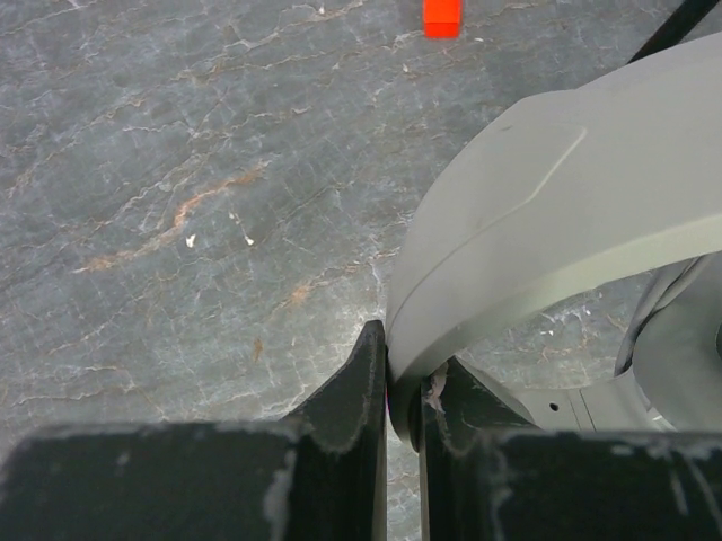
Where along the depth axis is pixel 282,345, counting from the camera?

Depth: 38.8 centimetres.

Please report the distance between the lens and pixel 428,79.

The camera is 36.7 centimetres from pixel 428,79.

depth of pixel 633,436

Roughly 3.2 centimetres.

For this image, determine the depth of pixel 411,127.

37.0 centimetres, roughly.

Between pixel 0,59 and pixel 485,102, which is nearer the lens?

Pixel 485,102 is closer.

